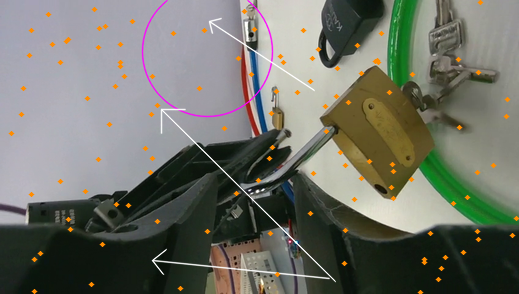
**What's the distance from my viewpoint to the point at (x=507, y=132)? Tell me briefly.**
The camera is 0.136 m from the point at (x=507, y=132).

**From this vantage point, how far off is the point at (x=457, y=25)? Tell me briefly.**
Approximately 0.149 m.

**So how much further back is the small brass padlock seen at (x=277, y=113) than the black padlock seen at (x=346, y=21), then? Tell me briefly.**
Looks like 0.258 m.

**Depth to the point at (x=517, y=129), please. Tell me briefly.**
0.132 m.

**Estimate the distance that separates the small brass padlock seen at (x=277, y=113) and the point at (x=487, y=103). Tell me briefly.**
Somewhere around 0.339 m.

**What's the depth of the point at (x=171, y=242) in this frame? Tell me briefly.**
I'd estimate 0.070 m.

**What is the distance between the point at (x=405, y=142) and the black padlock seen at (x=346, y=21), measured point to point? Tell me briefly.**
0.112 m or so.

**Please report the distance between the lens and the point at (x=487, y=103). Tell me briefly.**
Looks like 0.143 m.

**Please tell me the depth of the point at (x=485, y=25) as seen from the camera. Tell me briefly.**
Its depth is about 0.137 m.

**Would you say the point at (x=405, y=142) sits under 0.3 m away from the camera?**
Yes.

